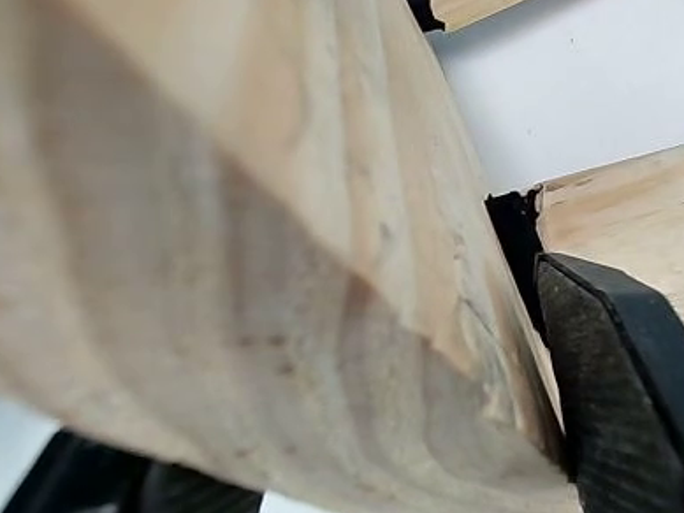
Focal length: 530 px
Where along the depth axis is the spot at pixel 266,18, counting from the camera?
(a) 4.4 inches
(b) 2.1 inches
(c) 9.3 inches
(b)
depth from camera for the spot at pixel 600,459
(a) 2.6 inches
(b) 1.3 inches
(a)
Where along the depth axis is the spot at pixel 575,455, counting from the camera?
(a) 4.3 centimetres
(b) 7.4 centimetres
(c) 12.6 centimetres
(b)
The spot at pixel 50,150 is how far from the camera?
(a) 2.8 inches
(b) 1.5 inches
(b)
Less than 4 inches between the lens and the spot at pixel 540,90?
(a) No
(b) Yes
(a)
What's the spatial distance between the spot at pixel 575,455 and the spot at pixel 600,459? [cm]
0.9 centimetres
